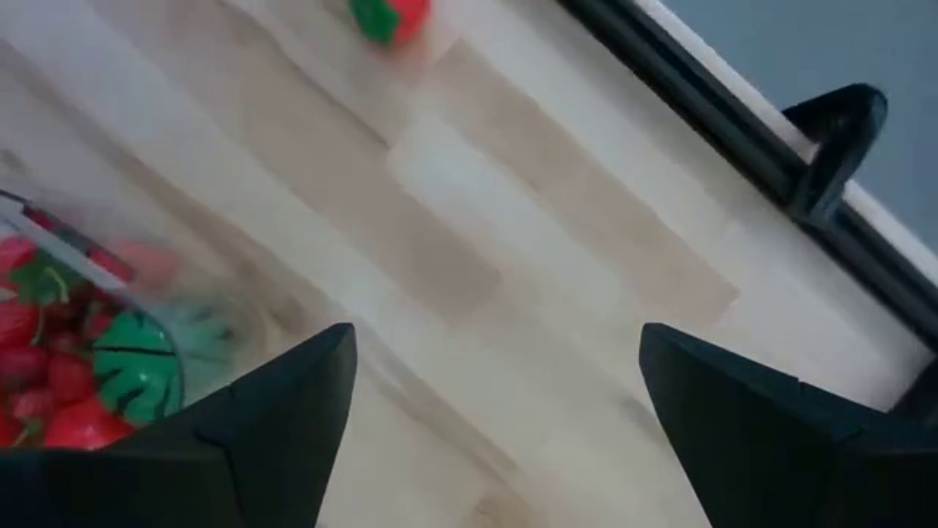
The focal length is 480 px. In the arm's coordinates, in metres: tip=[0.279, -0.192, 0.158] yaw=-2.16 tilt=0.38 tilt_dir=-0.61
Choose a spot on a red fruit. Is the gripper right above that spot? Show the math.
Red fruit: pixel (69, 368)
Where the gripper would land: (482, 299)
Error right in the picture ≈ -0.198 m
Error up in the picture ≈ -0.033 m
Picture right, in the arm's axes = (cos(yaw), sin(yaw)) = (cos(-2.16), sin(-2.16)) = (-0.556, -0.831)
Picture up, in the arm's axes = (-sin(yaw), cos(yaw)) = (0.831, -0.556)
Move = error right × picture right + error up × picture up = -0.198 × (-0.556, -0.831) + (-0.033) × (0.831, -0.556) = (0.083, 0.183) m
Goal = tip + move = (0.279, -0.192) + (0.083, 0.183) = (0.362, -0.009) m
Length of the move = √(0.083² + 0.183²) = 0.201 m
Lined up (within 0.02 m)? 0.201 ≥ 0.02, so no
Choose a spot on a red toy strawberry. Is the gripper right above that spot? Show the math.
Red toy strawberry: pixel (24, 360)
Where the gripper would land: (482, 299)
Error right in the picture ≈ -0.224 m
Error up in the picture ≈ -0.029 m
Picture right, in the arm's axes = (cos(yaw), sin(yaw)) = (cos(-2.16), sin(-2.16)) = (-0.556, -0.831)
Picture up, in the arm's axes = (-sin(yaw), cos(yaw)) = (0.831, -0.556)
Move = error right × picture right + error up × picture up = -0.224 × (-0.556, -0.831) + (-0.029) × (0.831, -0.556) = (0.100, 0.202) m
Goal = tip + move = (0.279, -0.192) + (0.100, 0.202) = (0.379, 0.010) m
Length of the move = √(0.100² + 0.202²) = 0.225 m
Lined up (within 0.02 m)? 0.225 ≥ 0.02, so no
